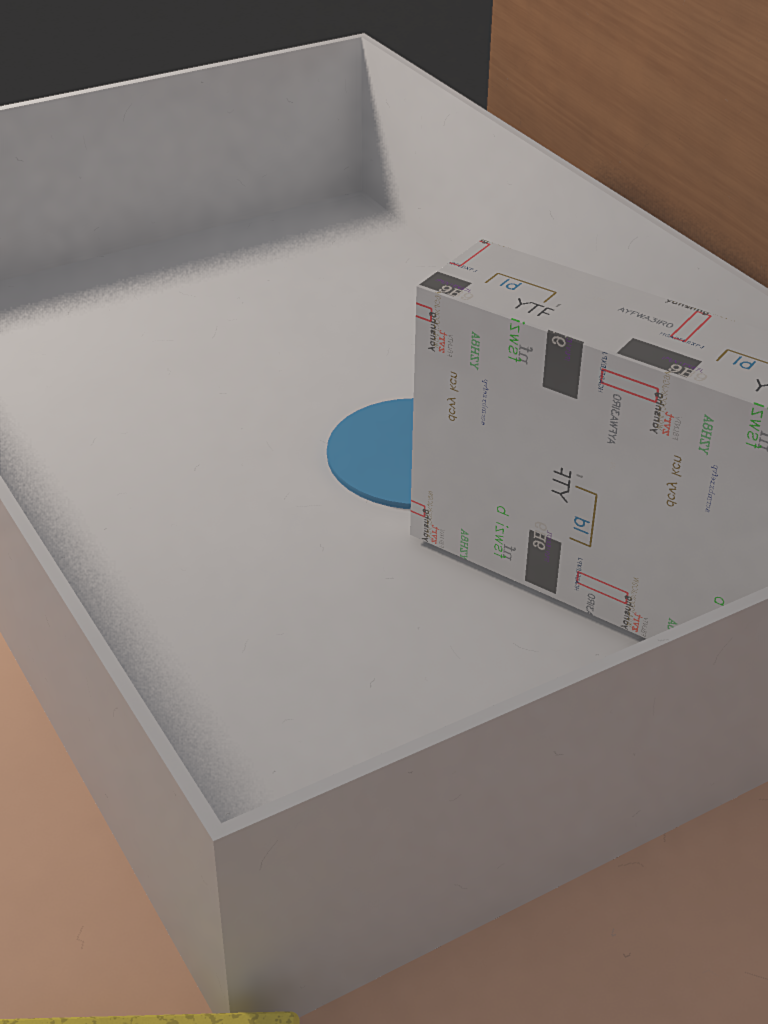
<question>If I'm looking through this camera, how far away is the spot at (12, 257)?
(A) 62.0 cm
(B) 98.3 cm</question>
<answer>(B)</answer>
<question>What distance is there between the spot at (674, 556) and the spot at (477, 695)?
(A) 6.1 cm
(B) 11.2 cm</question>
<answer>(B)</answer>
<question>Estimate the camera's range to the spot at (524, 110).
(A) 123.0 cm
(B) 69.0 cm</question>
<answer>(A)</answer>
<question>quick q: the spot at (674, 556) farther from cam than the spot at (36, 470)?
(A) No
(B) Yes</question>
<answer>(A)</answer>
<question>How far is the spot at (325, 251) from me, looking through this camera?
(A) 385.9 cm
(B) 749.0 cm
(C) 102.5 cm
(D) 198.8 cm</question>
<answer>(C)</answer>
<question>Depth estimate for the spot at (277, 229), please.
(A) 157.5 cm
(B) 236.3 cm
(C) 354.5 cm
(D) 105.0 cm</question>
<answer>(D)</answer>
